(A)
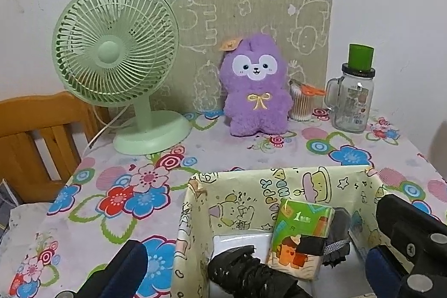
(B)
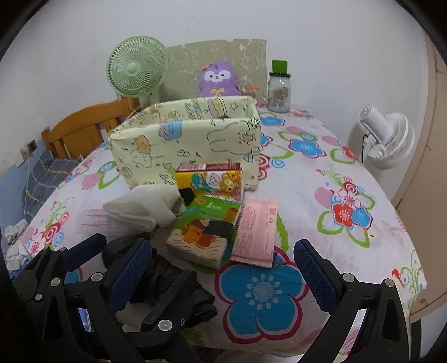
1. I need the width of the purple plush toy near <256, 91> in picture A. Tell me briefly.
The breadth of the purple plush toy near <256, 91> in picture A is about 0.135 m.
